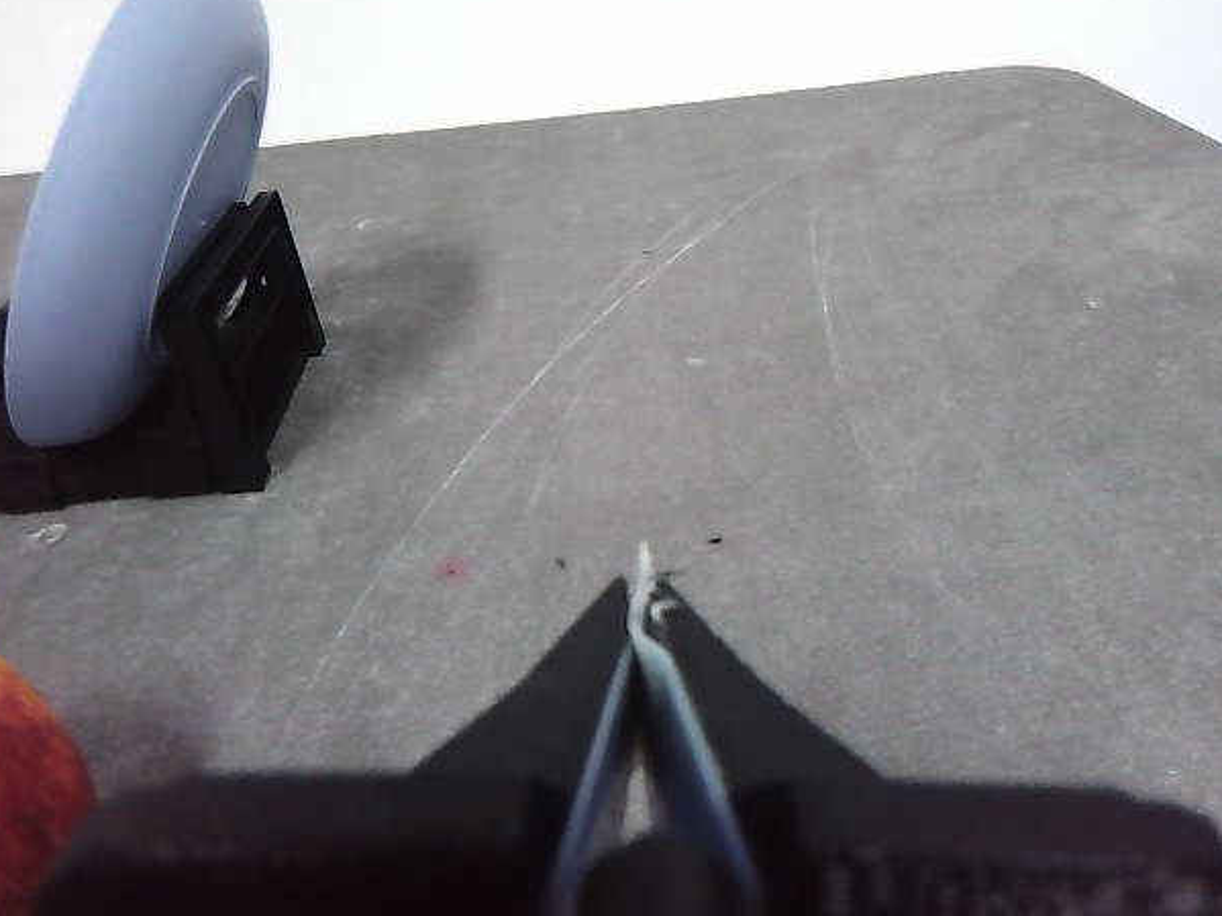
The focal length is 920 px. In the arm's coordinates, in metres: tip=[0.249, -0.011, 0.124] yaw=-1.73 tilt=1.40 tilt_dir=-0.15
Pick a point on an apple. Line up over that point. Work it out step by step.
Apple: pixel (35, 792)
Spot straight below the gripper: below the picture
Error right in the picture ≈ -0.134 m
Error up in the picture ≈ 0.028 m
Picture right, in the arm's axes = (cos(yaw), sin(yaw)) = (cos(-1.73), sin(-1.73)) = (-0.159, -0.987)
Picture up, in the arm's axes = (-sin(yaw), cos(yaw)) = (0.987, -0.159)
Move = error right * picture right + error up * picture up = -0.134 * (-0.159, -0.987) + 0.028 * (0.987, -0.159) = (0.049, 0.128) m
Target = tip + move = (0.249, -0.011) + (0.049, 0.128) = (0.298, 0.117) m
Distance to move = sqrt(0.049^2 + 0.128^2) = 0.137 m
Lined up to begin with (within 0.02 m)? 0.137 >= 0.02, so no
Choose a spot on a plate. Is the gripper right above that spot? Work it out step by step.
Plate: pixel (151, 156)
Spot straight below the gripper: below the picture
Error right in the picture ≈ -0.146 m
Error up in the picture ≈ 0.176 m
Picture right, in the arm's axes = (cos(yaw), sin(yaw)) = (cos(-1.73), sin(-1.73)) = (-0.159, -0.987)
Picture up, in the arm's axes = (-sin(yaw), cos(yaw)) = (0.987, -0.159)
Move = error right * picture right + error up * picture up = -0.146 * (-0.159, -0.987) + 0.176 * (0.987, -0.159) = (0.197, 0.116) m
Target = tip + move = (0.249, -0.011) + (0.197, 0.116) = (0.446, 0.105) m
Distance to move = sqrt(0.197^2 + 0.116^2) = 0.229 m
Lined up (within 0.02 m)? 0.229 >= 0.02, so no
